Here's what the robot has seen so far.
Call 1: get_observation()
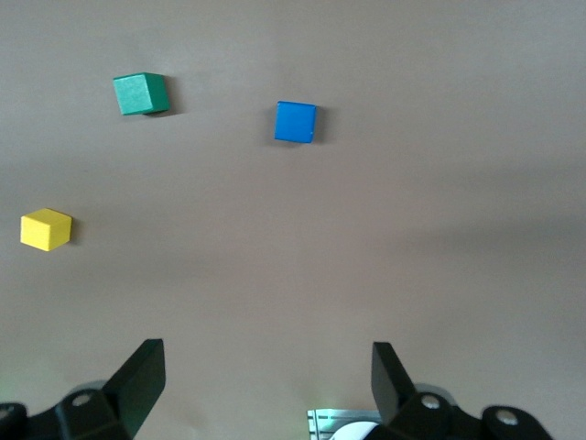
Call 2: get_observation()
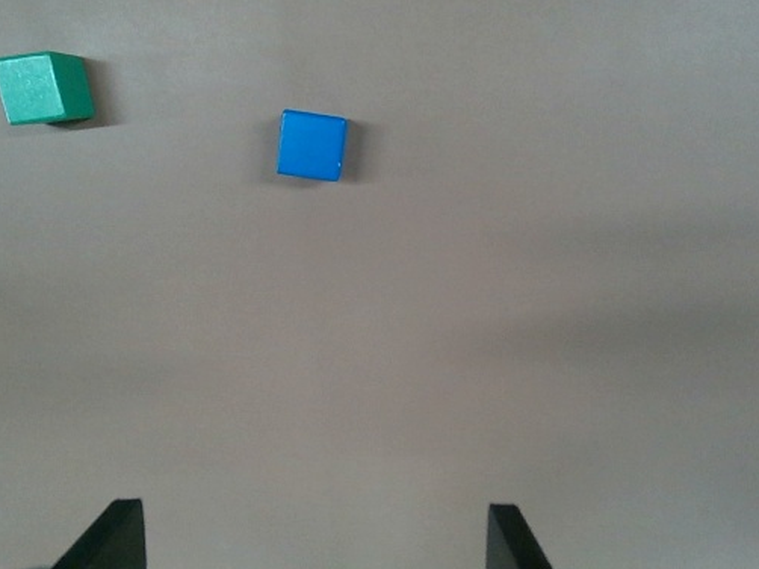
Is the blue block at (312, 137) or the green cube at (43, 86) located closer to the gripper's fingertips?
The blue block.
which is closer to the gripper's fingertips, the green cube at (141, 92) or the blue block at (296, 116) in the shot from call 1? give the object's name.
The blue block.
